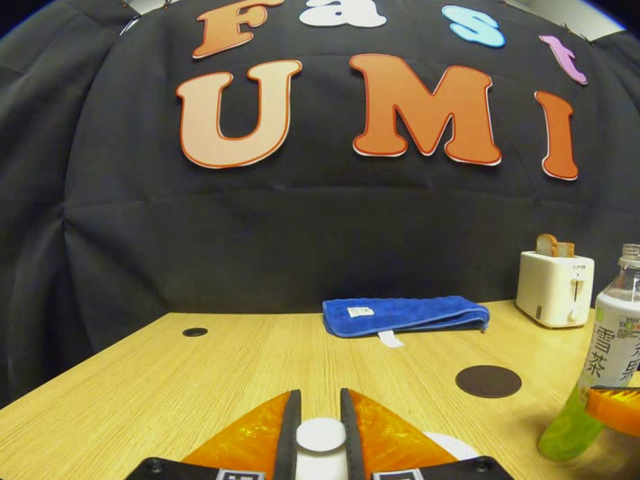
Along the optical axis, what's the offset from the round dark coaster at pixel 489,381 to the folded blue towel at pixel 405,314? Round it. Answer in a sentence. The camera's distance to the folded blue towel at pixel 405,314 is greater than its distance to the round dark coaster at pixel 489,381 by 10 inches.
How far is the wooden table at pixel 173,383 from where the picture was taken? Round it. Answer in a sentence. From the lens, the wooden table at pixel 173,383 is about 13 inches away.
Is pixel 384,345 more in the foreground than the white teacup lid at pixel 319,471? no
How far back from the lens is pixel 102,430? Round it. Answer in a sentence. In this image, the depth of pixel 102,430 is roughly 7 inches.
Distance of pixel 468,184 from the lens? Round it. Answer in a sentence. In camera coordinates, pixel 468,184 has a depth of 23 inches.
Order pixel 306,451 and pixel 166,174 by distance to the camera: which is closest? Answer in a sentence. Pixel 306,451 and pixel 166,174 differ in depth, and the closer of them is pixel 306,451.
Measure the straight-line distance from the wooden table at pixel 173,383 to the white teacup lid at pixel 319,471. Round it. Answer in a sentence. Taking depth into account, the wooden table at pixel 173,383 and the white teacup lid at pixel 319,471 are 14 inches apart.
